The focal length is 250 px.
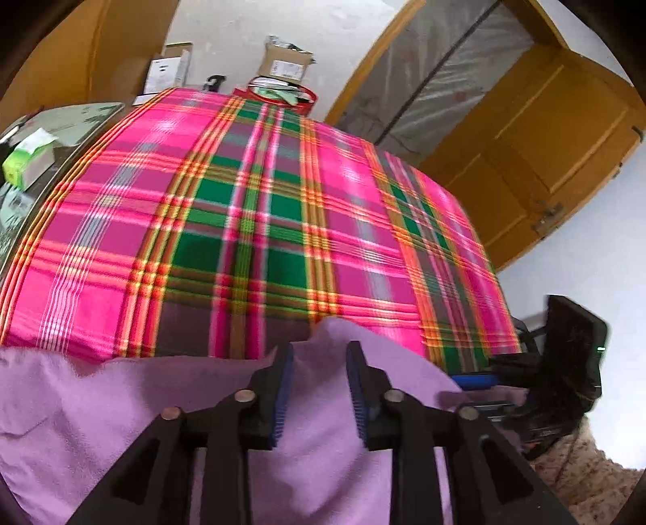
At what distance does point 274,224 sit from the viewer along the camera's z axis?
0.233m

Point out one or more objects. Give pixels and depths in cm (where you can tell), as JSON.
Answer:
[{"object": "green tissue box", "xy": [28, 162]}, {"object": "purple garment", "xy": [121, 412]}, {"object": "wooden door", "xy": [545, 162]}, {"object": "red basket", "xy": [283, 90], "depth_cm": 79.7}]

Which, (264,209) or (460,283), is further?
(460,283)

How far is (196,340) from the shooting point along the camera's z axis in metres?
0.150

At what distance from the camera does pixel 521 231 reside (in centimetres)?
80.0

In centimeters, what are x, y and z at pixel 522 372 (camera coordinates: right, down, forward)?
(20.9, 9.2, 17.8)

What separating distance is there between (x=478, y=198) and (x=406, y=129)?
28.21 inches

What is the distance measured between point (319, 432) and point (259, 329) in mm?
84

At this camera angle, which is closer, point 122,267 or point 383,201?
point 122,267

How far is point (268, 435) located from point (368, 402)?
37 millimetres

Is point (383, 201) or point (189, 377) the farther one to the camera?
point (383, 201)

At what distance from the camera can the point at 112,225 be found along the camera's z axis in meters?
0.152

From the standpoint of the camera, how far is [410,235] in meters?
0.341

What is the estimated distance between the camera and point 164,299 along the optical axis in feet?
0.498

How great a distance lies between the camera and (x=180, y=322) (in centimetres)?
15.0

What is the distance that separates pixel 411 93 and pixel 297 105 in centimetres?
88.7

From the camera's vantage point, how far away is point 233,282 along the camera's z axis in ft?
0.603

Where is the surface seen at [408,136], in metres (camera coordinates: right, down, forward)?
(0.617, -1.020, 1.420)
